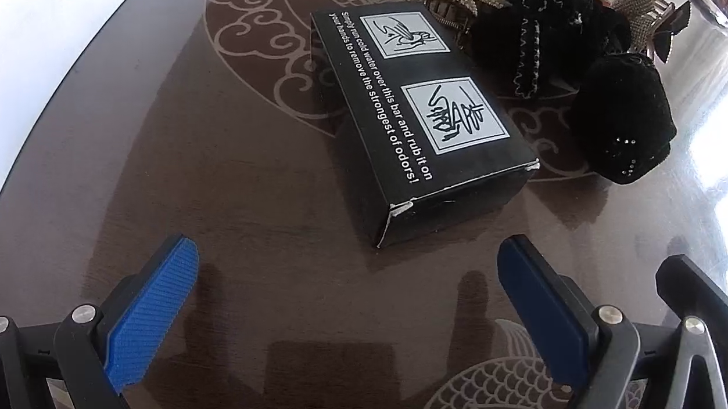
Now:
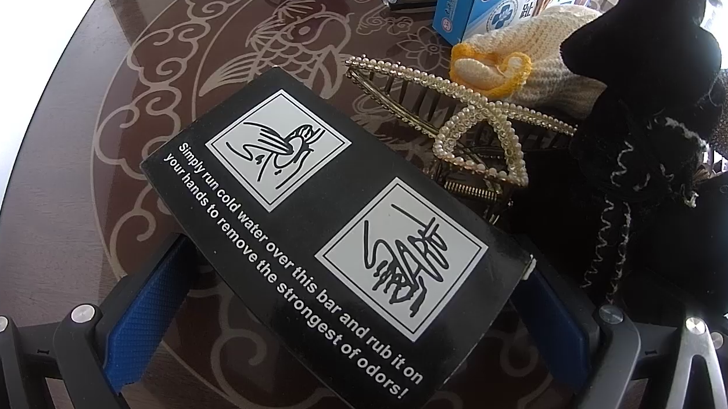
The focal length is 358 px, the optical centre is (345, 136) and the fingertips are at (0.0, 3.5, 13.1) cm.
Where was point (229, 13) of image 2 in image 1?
out of view
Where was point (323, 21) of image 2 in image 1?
out of view
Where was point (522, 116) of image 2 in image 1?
[484, 0]
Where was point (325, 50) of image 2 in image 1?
out of view
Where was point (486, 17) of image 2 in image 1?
out of view
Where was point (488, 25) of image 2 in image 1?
out of view
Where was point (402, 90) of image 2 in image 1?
out of view
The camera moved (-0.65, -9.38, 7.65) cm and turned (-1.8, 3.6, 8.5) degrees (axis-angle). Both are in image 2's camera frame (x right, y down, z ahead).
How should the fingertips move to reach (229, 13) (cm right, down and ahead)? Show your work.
Match in image 1: out of view, so can't triangulate
Depth by eye ≈ 19.5 cm
Right of the camera ≈ -6.8 cm
Down from the camera ≈ -7.3 cm
From the fingertips = (right, down, depth) − fingertips = (-6.8, -7.3, 19.5) − (0.0, 3.5, 13.1) = (-6.8, -10.8, 6.4) cm
Between the fingers? no
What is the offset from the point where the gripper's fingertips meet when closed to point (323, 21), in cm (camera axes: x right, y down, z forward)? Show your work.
Match in image 1: out of view, so can't triangulate
Depth by eye ≈ 18.7 cm
Right of the camera ≈ -1.2 cm
Down from the camera ≈ -6.3 cm
From the fingertips = (right, down, depth) − fingertips = (-1.2, -6.3, 18.7) − (0.0, 3.5, 13.1) = (-1.2, -9.8, 5.6) cm
Between the fingers? no
